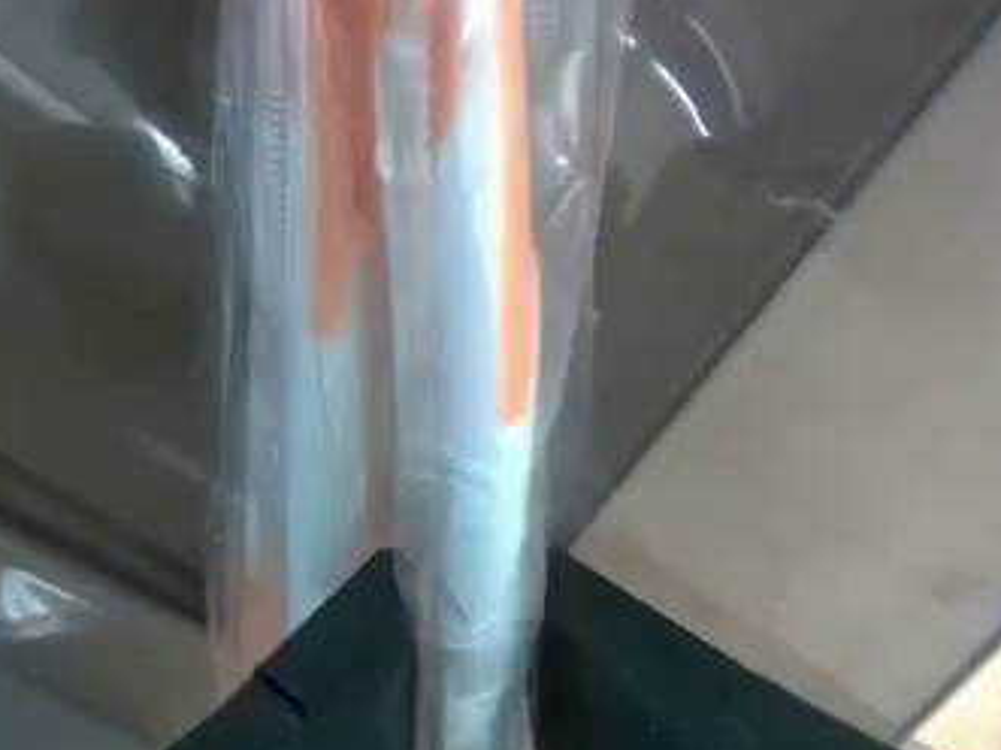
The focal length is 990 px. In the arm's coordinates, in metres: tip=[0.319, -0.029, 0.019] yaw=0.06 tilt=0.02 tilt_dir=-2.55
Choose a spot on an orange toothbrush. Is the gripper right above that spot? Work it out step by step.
Orange toothbrush: at (461, 470)
Going straight down, the gripper lands at: (489, 596)
Error right in the image ≈ -0.005 m
Error up in the image ≈ 0.020 m
Image right, in the arm's axes = (cos(yaw), sin(yaw)) = (cos(0.06), sin(0.06)) = (0.998, 0.060)
Image up, in the arm's axes = (-sin(yaw), cos(yaw)) = (-0.060, 0.998)
Move = error right · image right + error up · image up = -0.005 · (0.998, 0.060) + 0.020 · (-0.060, 0.998) = (-0.006, 0.020) m
New position = tip + move = (0.319, -0.029) + (-0.006, 0.020) = (0.313, -0.009) m
Distance to move = √((-0.006)² + 0.020²) = 0.021 m
Lined up (within 0.02 m)? 0.021 ≥ 0.02, so no
